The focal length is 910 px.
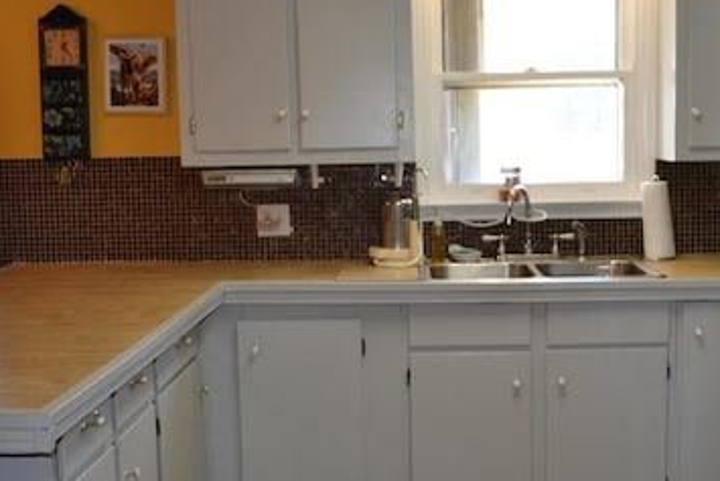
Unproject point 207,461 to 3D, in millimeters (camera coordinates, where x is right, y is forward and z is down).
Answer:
(-498, 3054, 728)

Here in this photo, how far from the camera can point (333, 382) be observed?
9.87ft

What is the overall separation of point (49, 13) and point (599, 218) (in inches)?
87.8

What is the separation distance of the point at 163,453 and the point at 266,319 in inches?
23.9

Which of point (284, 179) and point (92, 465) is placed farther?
point (284, 179)

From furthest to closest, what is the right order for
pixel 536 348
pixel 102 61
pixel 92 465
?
1. pixel 102 61
2. pixel 536 348
3. pixel 92 465

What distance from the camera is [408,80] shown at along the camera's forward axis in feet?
10.2

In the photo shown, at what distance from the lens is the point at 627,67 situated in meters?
3.43

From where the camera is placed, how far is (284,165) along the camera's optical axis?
3302 millimetres

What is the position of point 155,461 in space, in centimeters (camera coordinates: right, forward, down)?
(-55, 250, 59)

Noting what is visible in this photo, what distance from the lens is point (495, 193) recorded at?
3.50 m

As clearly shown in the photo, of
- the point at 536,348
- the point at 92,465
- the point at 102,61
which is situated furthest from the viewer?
the point at 102,61

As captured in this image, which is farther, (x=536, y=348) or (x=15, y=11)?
(x=15, y=11)

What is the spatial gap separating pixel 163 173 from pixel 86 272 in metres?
0.47

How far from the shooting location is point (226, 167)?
131 inches

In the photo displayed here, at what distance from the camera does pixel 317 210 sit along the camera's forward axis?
3.48m

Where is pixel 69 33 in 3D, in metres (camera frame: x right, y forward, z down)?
(-1.09, 3.48, -0.78)

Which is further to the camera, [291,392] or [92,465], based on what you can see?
[291,392]

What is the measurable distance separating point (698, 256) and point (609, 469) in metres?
0.90

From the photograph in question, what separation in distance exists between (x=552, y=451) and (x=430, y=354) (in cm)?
52

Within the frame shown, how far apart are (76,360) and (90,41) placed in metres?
1.80

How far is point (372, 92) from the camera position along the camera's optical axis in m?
3.12

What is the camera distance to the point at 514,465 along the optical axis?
9.86 ft
